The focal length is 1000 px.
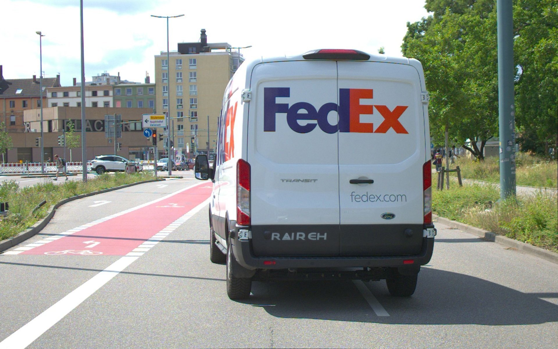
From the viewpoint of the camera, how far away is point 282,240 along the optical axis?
9226 mm

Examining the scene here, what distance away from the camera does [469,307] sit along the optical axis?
33.2 ft

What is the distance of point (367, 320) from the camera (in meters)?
9.26

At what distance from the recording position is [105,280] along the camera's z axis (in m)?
12.1

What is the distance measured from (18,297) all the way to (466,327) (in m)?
4.77

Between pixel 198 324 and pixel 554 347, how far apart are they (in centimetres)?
314

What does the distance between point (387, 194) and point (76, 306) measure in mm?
3341

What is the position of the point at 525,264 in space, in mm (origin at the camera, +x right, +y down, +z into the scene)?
(3562, 1337, 14295)

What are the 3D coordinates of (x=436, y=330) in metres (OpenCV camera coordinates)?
(1.41, 1.40, 8.78)

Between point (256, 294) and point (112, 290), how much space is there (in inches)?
81.4

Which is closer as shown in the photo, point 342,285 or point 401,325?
point 401,325

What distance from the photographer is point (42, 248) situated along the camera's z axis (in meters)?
16.3

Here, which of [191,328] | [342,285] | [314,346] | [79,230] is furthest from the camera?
[79,230]

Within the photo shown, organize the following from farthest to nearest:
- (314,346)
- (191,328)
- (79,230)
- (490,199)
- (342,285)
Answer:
(490,199) > (79,230) > (342,285) > (191,328) > (314,346)

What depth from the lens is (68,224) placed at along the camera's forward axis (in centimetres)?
2225

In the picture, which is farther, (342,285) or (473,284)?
(473,284)

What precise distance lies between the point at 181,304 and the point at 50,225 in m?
11.3

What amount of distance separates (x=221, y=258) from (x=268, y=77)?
16.3 feet

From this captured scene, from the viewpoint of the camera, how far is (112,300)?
10.5 metres

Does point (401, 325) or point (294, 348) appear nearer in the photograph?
point (294, 348)

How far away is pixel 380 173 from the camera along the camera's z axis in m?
9.39

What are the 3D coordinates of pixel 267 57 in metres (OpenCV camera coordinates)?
(-0.09, -1.06, 9.41)

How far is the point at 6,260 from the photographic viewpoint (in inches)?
566
